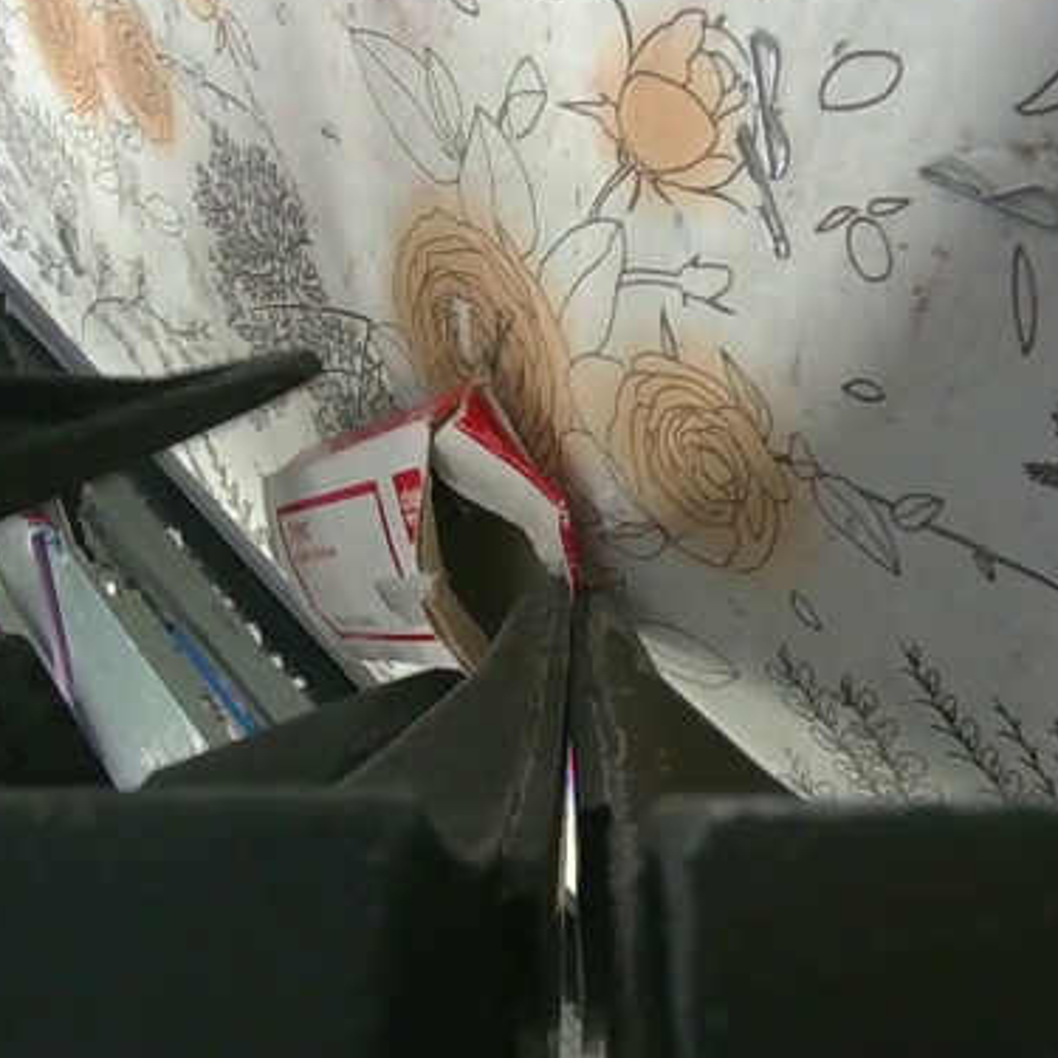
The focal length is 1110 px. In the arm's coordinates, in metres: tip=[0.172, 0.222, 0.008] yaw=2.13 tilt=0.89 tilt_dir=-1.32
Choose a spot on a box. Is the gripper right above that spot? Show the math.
Box: at (416, 523)
Going straight down, the gripper lands at: (601, 588)
Offset right in the picture ≈ -0.019 m
Offset up in the picture ≈ 0.008 m
Picture right, in the arm's axes = (cos(yaw), sin(yaw)) = (cos(2.13), sin(2.13)) = (-0.531, 0.848)
Picture up, in the arm's axes = (-sin(yaw), cos(yaw)) = (-0.848, -0.531)
Move = offset right × picture right + offset up × picture up = -0.019 × (-0.531, 0.848) + 0.008 × (-0.848, -0.531) = (0.003, -0.020) m
Goal = tip + move = (0.172, 0.222) + (0.003, -0.020) = (0.175, 0.202) m
Distance to move = √(0.003² + (-0.020)²) = 0.02022 m
Lined up (within 0.02 m)? 0.02022 ≥ 0.02, so no
